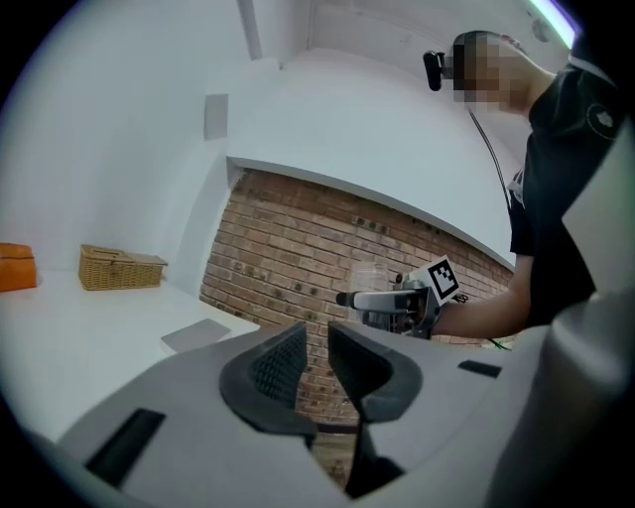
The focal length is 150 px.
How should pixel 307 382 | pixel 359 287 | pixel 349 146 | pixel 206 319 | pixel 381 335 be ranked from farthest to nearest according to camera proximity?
pixel 307 382 > pixel 349 146 > pixel 206 319 > pixel 359 287 > pixel 381 335

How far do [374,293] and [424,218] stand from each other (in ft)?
2.427

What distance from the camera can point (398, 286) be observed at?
0.827ft

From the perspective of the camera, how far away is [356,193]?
69.4cm

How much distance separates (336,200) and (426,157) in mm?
555

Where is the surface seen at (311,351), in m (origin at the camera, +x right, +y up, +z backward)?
(-0.032, -0.497, -0.671)

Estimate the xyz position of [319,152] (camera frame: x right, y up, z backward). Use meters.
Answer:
(0.011, 0.444, -0.588)

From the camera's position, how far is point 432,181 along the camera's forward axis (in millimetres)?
623

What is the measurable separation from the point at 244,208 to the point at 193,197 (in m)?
0.257

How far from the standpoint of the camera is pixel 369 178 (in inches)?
23.78

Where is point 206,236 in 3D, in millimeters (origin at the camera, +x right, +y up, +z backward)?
(-562, 83, -660)

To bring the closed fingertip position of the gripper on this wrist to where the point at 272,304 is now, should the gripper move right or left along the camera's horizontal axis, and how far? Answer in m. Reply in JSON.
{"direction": "left", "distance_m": 0.226}

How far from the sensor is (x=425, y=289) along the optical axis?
186 mm

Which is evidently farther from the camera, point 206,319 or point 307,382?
point 307,382

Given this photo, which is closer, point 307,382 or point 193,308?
point 193,308

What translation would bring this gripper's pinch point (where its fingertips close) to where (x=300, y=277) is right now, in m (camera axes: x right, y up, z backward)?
(-0.091, -0.064, -0.599)

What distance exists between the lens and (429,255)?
2.488 ft

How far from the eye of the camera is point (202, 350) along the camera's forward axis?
61 millimetres

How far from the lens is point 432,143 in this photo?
59.4cm

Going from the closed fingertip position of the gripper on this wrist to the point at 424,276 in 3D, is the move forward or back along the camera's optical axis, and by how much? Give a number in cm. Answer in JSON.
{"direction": "forward", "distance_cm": 8.6}

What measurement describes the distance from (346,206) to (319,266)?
0.341 metres

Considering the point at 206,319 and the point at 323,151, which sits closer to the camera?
the point at 206,319

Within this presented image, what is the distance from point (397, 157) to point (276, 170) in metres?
0.603

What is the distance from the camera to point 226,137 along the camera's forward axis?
55.3 cm

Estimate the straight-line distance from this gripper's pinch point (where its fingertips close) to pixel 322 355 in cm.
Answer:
73.1

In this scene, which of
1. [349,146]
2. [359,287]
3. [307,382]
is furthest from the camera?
[307,382]

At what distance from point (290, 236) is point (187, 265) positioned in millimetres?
514
